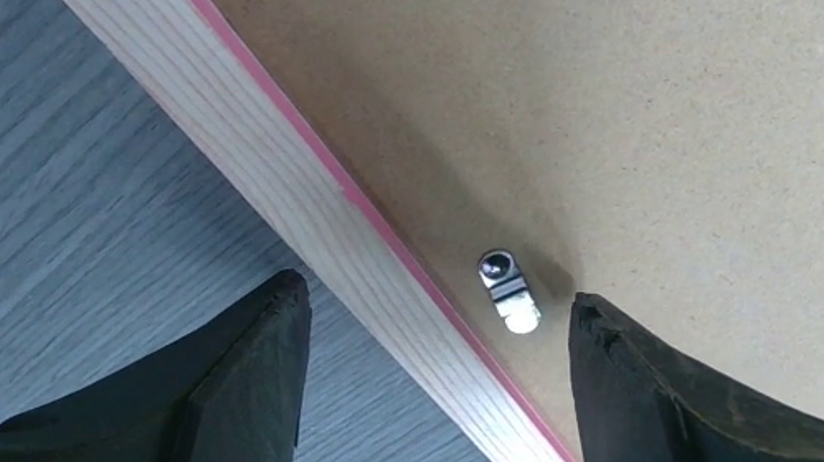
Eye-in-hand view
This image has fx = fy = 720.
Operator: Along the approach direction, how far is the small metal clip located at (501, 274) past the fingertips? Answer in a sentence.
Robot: Measured along the approach axis, the fingertips are short of the small metal clip located at (501, 274) by 0.008 meters.
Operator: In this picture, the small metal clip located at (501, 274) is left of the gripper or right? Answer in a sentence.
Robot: To line up with the small metal clip located at (501, 274), the gripper must shift right.
